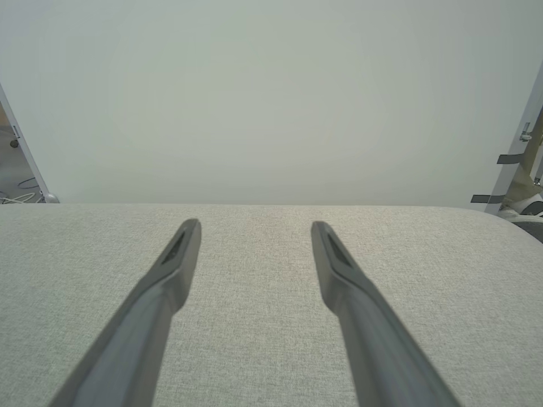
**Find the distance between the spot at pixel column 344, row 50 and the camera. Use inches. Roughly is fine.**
Maybe 21 in.

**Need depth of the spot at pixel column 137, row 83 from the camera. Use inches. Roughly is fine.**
It's about 23 in away.

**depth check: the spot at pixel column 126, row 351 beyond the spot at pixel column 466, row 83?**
no

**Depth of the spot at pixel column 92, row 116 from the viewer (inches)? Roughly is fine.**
It's about 25 in away.

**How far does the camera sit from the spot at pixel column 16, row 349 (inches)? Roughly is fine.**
About 9 in from the camera.

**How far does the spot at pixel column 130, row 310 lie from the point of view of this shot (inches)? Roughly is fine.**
I'd estimate 3 in.

